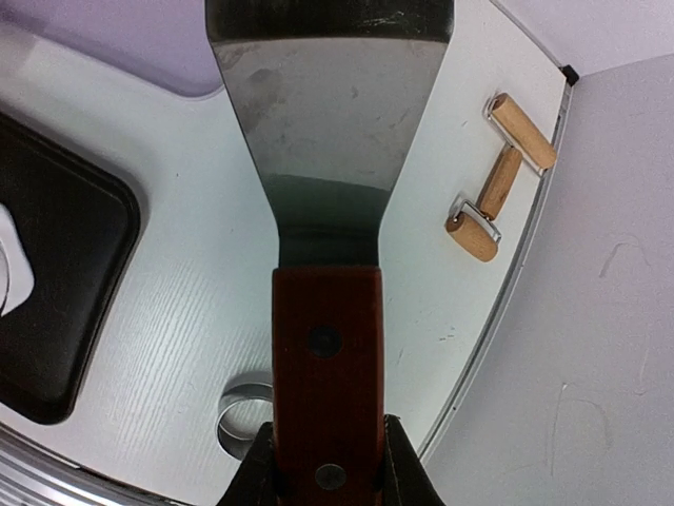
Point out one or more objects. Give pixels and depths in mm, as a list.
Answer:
- spatula (326, 116): 59 mm

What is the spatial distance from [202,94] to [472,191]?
0.29m

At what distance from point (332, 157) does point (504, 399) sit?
404 mm

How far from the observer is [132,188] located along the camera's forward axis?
27.1cm

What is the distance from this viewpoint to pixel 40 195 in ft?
0.80

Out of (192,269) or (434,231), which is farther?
(434,231)

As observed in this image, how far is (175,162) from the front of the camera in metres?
0.28

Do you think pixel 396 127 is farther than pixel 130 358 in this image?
No

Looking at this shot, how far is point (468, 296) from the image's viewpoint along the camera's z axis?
1.248ft

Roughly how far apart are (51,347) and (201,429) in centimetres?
16.3

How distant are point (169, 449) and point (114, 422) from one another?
0.06 meters

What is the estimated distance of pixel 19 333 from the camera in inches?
9.60

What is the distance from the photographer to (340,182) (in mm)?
68

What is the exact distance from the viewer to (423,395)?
0.38 metres

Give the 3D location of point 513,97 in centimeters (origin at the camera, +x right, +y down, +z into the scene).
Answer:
(22.8, -19.3, 38.1)

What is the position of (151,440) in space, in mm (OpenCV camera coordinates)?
(-173, 181, 291)

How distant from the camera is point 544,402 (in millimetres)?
313

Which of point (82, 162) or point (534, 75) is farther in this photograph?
point (534, 75)
